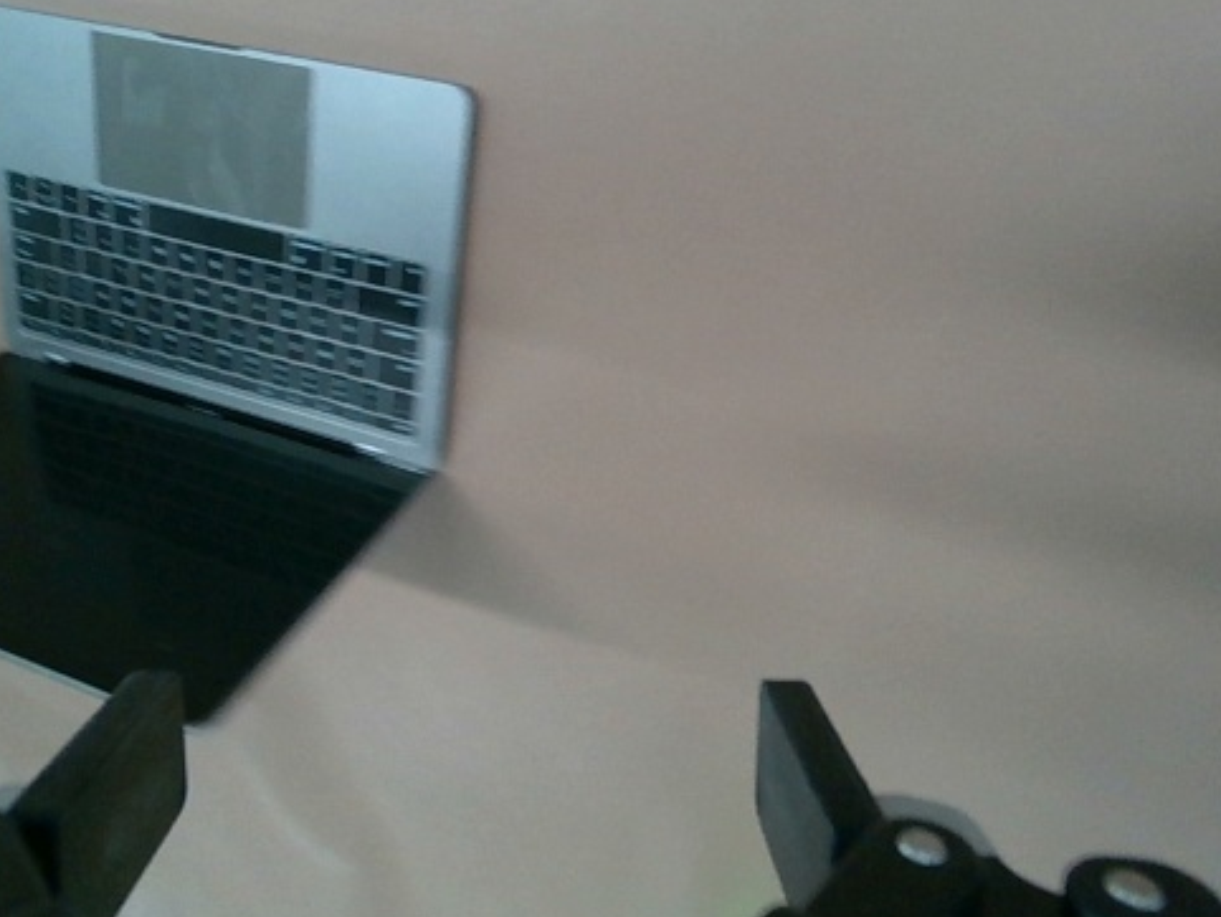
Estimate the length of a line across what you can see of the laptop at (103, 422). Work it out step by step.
Physical size ≈ 30.2 cm
Opposite edges: (10, 654), (254, 48)
Size in the image = √((254 − 10)² + (654 − 48)²) = 653 px
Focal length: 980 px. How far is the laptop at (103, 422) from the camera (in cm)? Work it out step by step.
Distance from the camera = focal length × physical size ÷ size in the image = 980 × 30.2 ÷ 653 = 45.3 cm
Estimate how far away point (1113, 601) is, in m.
0.453
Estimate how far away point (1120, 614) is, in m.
0.454
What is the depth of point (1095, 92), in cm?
38.9
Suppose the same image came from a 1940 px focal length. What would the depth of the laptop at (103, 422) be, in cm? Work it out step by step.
Distance from the camera = focal length × physical size ÷ size in the image = 1940 × 30.2 ÷ 653 = 89.7 cm
